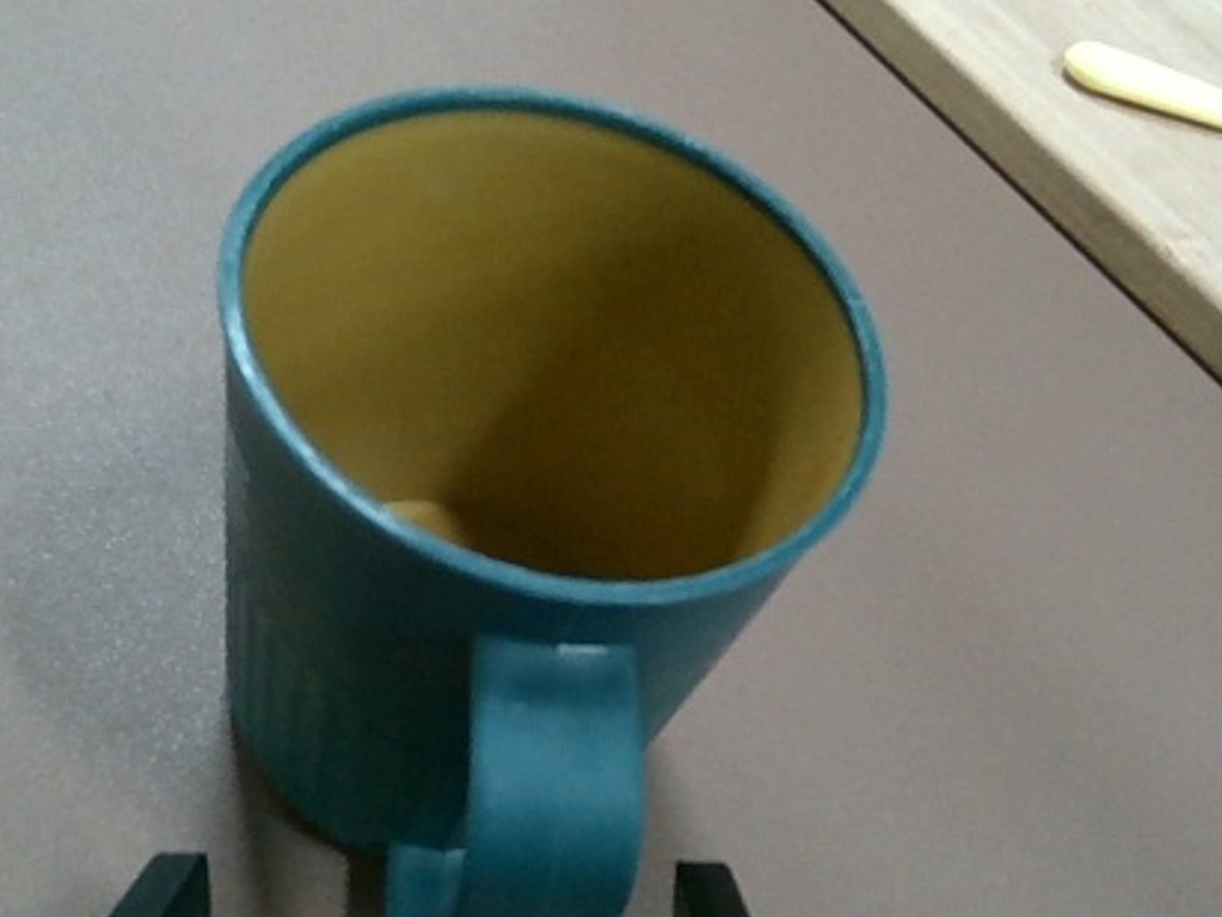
### If you scatter-plot the objects' pixel coordinates on matplotlib's default y-up axes without inverting them, which of the handle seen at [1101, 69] or the cup is plotted higher?
[A] the cup [B] the handle
[A] the cup

### To set a cup at the far left of the pair in the image, next to which object should it go, the cup or the handle?
[A] the handle [B] the cup
[B] the cup

### If a horizontal line sweeps down the photo from its top edge, which would it touch first, the handle or the cup?
[A] the handle [B] the cup
[A] the handle

### Copying the photo's arrangement of the handle and the cup onto a shelf, which side would the cup occupy, right or left?
[A] left [B] right
[A] left

### If the camera moved only as far as the handle is away, would it still fall short of the cup?
[A] no [B] yes
[A] no

